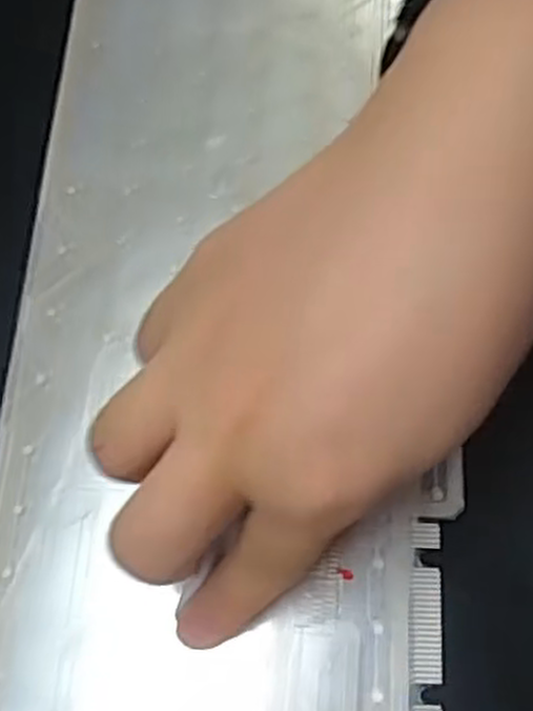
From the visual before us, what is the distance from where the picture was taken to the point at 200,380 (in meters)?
0.19

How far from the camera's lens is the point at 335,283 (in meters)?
0.18

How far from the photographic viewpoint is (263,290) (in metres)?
0.19

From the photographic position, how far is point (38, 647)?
9.51 inches

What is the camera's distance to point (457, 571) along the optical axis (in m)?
0.24

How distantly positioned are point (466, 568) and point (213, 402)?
4.08 inches

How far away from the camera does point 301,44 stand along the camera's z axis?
31.9 centimetres

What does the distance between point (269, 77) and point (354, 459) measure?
0.18 meters

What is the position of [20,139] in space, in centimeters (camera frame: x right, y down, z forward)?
(-16.2, -14.2, 58.6)

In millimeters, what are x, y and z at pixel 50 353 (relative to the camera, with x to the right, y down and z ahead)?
(-68, 0, 276)

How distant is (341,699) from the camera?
0.759 ft

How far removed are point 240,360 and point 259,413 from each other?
0.01 meters

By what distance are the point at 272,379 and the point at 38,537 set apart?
4.27 inches

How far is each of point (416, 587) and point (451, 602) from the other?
0.037 feet

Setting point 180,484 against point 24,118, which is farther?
point 24,118

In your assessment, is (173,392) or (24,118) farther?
(24,118)

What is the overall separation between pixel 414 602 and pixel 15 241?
0.50 m

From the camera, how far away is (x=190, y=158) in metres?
0.30

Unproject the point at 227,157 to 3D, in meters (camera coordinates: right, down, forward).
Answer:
(-0.013, -0.069, 0.301)

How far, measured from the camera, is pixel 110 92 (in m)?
0.31
